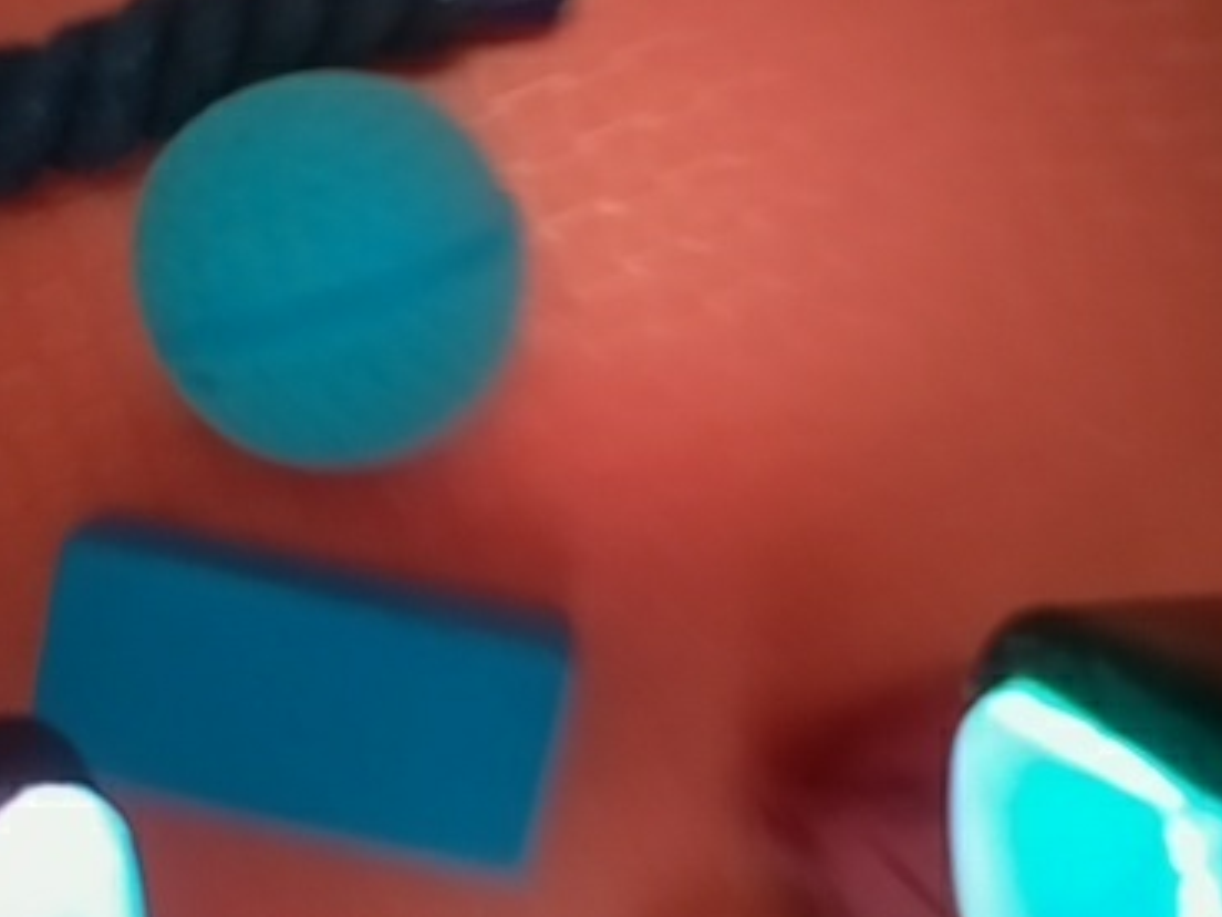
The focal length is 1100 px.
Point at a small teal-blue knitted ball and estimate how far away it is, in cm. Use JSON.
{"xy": [333, 264], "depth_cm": 10.6}
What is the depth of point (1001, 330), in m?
0.140
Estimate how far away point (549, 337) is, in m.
0.139
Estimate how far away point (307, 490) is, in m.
0.140
